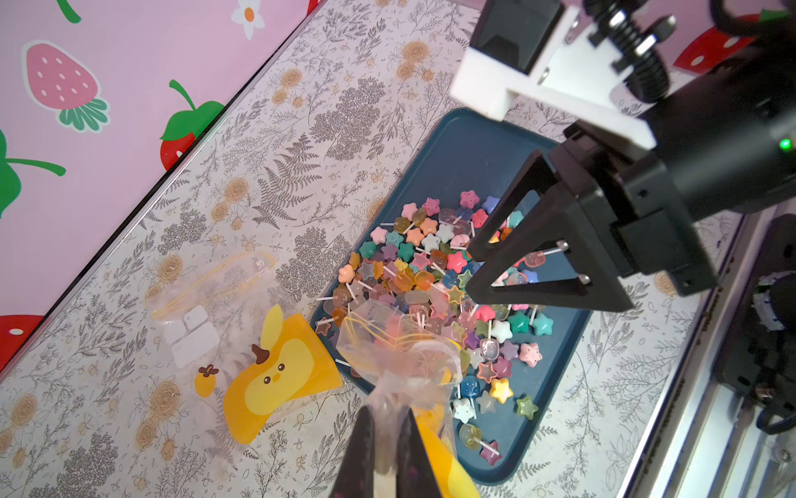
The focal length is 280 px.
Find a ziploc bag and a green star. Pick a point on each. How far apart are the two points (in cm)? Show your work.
Ziploc bag: at (253, 360), depth ≈ 36.0 cm
Green star: at (526, 408), depth ≈ 29.1 cm
Difference across the image ≈ 32.0 cm
Depth difference = 36.0 − 29.1 = 6.9 cm
Straight-line distance = √(difference across the image² + depth difference²) = √(32.0² + 6.9²) = 32.7 cm
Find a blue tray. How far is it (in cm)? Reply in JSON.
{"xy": [479, 147], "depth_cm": 38.7}
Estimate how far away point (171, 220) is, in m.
0.44
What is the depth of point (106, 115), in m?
0.40
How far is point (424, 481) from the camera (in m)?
0.06
